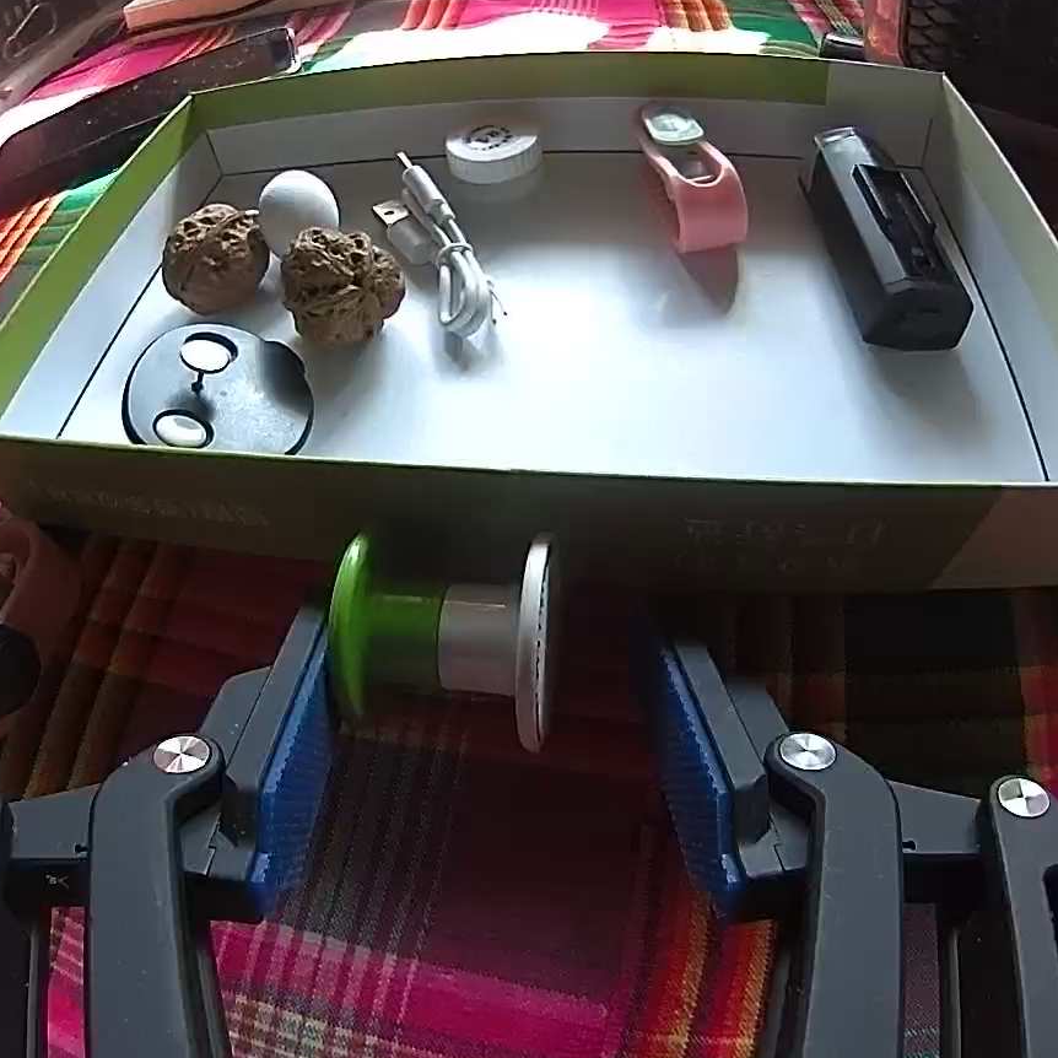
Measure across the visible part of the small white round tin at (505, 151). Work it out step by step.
Physical size ≈ 2.6 cm
Endpoints: (448, 166), (541, 143)
Size in pixels = √((541 − 448)² + (166 − 143)²) = 96 px
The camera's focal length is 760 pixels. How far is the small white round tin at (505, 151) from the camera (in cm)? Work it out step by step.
Depth = focal length × physical size ÷ size in pixels = 760 × 2.6 ÷ 96 = 20.6 cm
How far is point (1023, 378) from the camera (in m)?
0.14
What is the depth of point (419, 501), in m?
0.12
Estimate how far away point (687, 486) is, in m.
0.10
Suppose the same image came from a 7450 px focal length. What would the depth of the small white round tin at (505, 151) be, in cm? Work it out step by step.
Depth = focal length × physical size ÷ size in pixels = 7450 × 2.6 ÷ 96 = 201.8 cm
